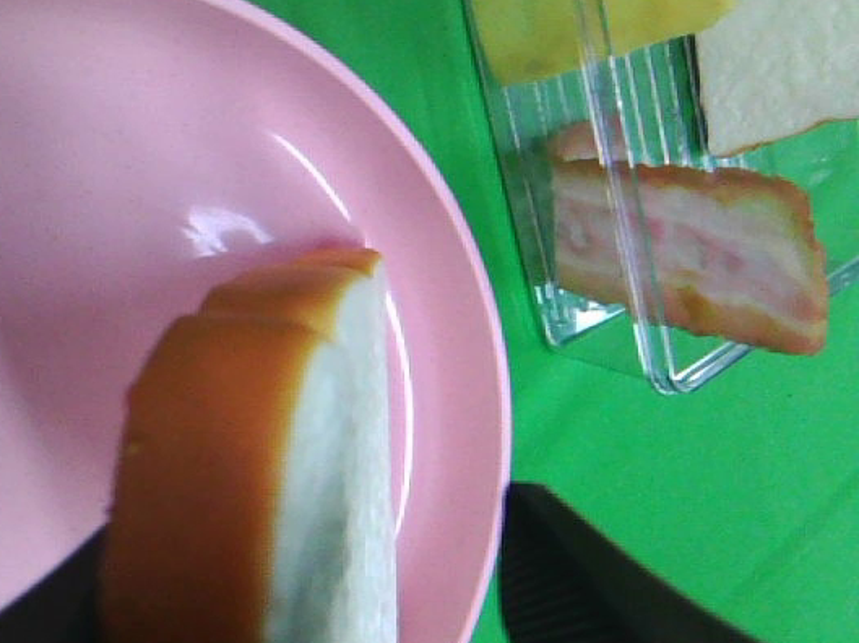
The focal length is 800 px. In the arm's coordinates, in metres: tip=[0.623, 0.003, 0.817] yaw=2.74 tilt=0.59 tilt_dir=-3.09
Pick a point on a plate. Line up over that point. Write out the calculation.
Plate: at (56, 156)
Going straight down, the gripper lands at: (154, 431)
Gap right in the picture: about -0.021 m
Gap up in the picture: about 0.062 m
Picture right, in the arm's axes = (cos(yaw), sin(yaw)) = (cos(2.74), sin(2.74)) = (-0.920, 0.391)
Picture up, in the arm's axes = (-sin(yaw), cos(yaw)) = (-0.391, -0.920)
Move = gap right * picture right + gap up * picture up = -0.021 * (-0.920, 0.391) + 0.062 * (-0.391, -0.920) = (-0.005, -0.065) m
Goal = tip + move = (0.623, 0.003) + (-0.005, -0.065) = (0.618, -0.062) m
Distance to move = sqrt((-0.005)^2 + (-0.065)^2) = 0.065 m
Lined up before moving (within 0.02 m)? 0.065 >= 0.02, so no
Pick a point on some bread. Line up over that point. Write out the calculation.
Bread: at (247, 603)
Going straight down, the gripper lands at: (154, 431)
Gap right in the picture: about -0.032 m (as if seen from straight overhead; perspective puts the point's pixel right of the landing spot)
Gap up in the picture: about 0.014 m (as if seen from straight overhead; perspective puts the point's pixel below the landing spot)
Picture right, in the arm's axes = (cos(yaw), sin(yaw)) = (cos(2.74), sin(2.74)) = (-0.920, 0.391)
Picture up, in the arm's axes = (-sin(yaw), cos(yaw)) = (-0.391, -0.920)
Move = gap right * picture right + gap up * picture up = -0.032 * (-0.920, 0.391) + 0.014 * (-0.391, -0.920) = (0.024, -0.025) m
Goal = tip + move = (0.623, 0.003) + (0.024, -0.025) = (0.647, -0.022) m
Distance to move = sqrt(0.024^2 + (-0.025)^2) = 0.035 m
Lined up before moving (within 0.02 m)? 0.035 >= 0.02, so no
